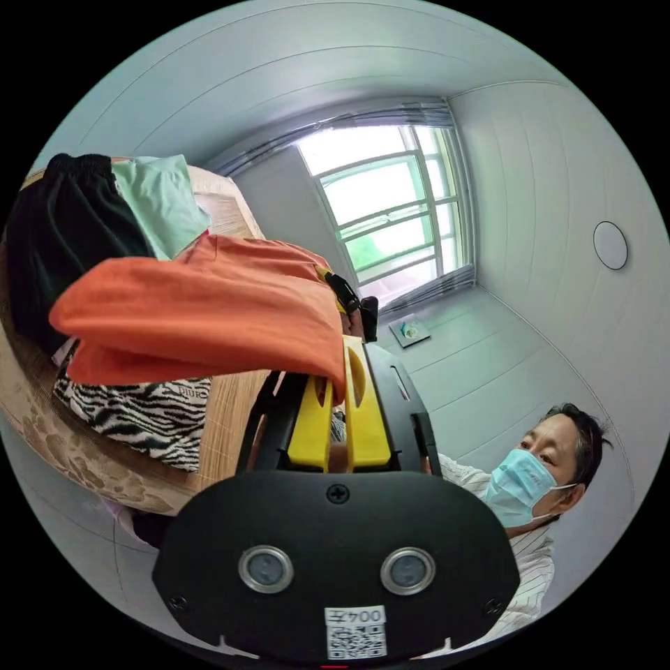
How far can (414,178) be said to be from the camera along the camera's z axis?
1948 millimetres

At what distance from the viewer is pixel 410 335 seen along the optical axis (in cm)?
279.8

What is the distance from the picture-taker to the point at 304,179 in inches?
70.11

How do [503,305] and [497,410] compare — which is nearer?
[497,410]

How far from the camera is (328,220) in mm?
2130

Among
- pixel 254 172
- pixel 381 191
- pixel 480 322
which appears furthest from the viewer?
pixel 480 322

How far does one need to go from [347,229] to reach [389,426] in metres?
2.651

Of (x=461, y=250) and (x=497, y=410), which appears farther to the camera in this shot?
(x=461, y=250)

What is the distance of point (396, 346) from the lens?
9.147 feet

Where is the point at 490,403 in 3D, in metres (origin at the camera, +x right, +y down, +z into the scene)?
(1.741, 0.704, 1.772)

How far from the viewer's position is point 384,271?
2760mm

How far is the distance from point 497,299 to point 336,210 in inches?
115.02

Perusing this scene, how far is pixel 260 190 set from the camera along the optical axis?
1.750 meters

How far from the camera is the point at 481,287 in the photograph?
2959 millimetres

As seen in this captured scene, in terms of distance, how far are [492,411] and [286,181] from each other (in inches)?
136.18

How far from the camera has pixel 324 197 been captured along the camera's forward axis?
1.957 meters

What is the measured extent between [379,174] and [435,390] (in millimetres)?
2746

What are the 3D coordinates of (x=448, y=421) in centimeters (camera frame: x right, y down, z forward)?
(120.9, 86.8, 185.5)

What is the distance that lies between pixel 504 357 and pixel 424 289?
158.5 cm

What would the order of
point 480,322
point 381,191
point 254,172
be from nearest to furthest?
point 254,172, point 381,191, point 480,322

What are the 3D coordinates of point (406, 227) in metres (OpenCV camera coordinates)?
(0.959, -1.584, 2.389)

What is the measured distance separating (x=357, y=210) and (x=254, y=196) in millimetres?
1262

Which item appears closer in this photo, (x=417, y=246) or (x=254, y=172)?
(x=254, y=172)
